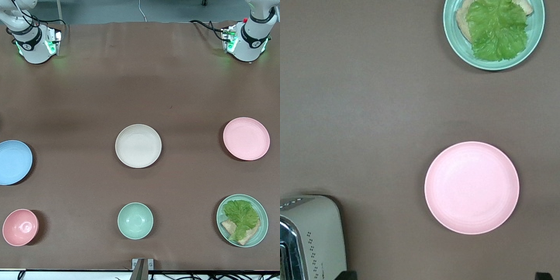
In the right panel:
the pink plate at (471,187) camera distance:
65 cm
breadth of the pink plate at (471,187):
20 cm
